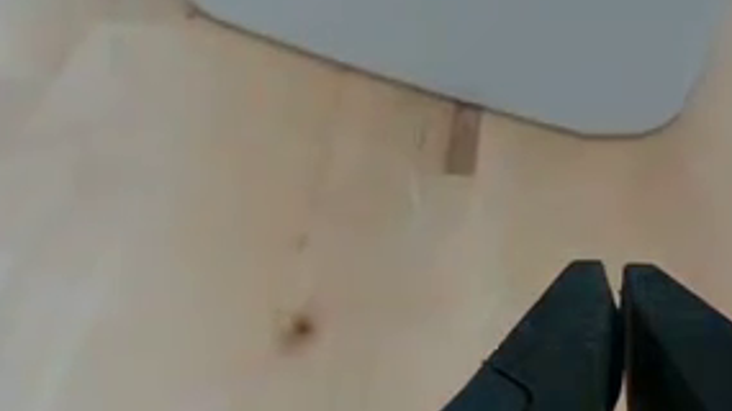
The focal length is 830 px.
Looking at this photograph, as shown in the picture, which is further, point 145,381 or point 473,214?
point 473,214

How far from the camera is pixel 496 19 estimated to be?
240mm

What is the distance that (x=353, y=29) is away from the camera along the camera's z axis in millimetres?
269

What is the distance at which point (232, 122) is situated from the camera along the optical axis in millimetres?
264

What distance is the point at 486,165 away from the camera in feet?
0.82

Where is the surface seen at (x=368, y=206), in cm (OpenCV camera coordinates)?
(0.2, 0.0, 24.1)

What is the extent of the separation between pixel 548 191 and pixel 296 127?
0.08 meters

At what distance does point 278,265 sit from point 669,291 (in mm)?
148

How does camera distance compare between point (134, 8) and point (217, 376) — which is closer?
point (217, 376)

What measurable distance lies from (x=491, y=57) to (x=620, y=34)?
0.04m

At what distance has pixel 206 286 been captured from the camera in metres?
0.23

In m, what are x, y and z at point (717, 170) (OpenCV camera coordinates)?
(0.111, -0.011, 0.248)

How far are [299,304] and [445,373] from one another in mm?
42

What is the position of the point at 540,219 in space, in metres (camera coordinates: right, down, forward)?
(0.050, 0.004, 0.237)

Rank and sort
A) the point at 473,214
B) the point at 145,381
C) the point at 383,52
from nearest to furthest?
the point at 145,381, the point at 473,214, the point at 383,52

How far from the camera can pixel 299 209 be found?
9.49 inches

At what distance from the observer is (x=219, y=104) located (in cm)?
26.9

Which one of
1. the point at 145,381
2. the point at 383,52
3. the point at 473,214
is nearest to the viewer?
the point at 145,381

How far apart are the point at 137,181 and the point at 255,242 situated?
0.132 feet

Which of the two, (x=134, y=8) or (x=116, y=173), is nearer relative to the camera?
(x=116, y=173)

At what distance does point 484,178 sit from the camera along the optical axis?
0.25 m

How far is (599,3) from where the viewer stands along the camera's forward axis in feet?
0.73

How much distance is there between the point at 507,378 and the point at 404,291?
150 mm
